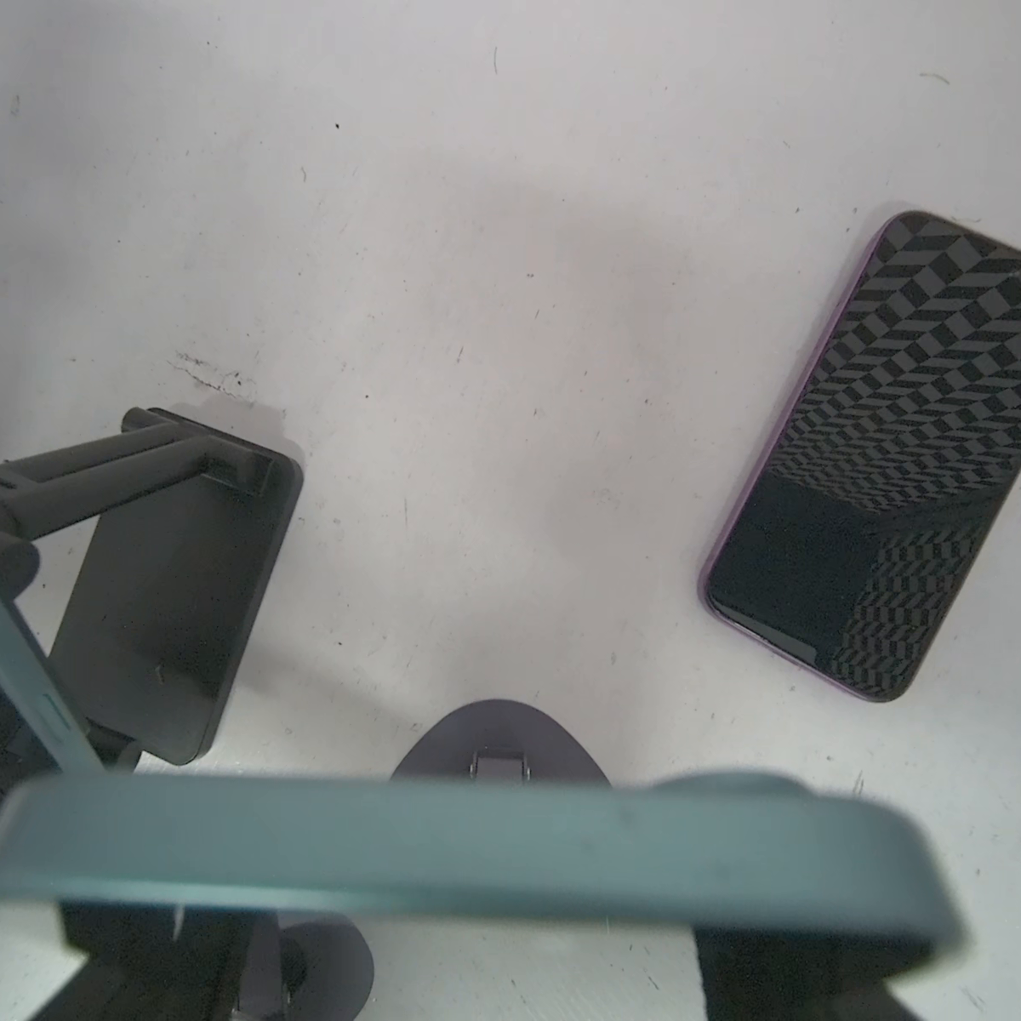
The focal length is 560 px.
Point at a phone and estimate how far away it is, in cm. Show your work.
Pixel: (960, 327)
Opposite edges: (790, 658), (1002, 244)
Span in the image = √((1002 - 790)² + (658 - 244)²) = 465 px
Actual span ≈ 15.1 cm
Distance = focal length × actual span / span in the image = 560 × 15.1 / 465 = 18.2 cm
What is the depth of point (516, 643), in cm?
20.7
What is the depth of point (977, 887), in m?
0.182
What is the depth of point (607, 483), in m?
0.208
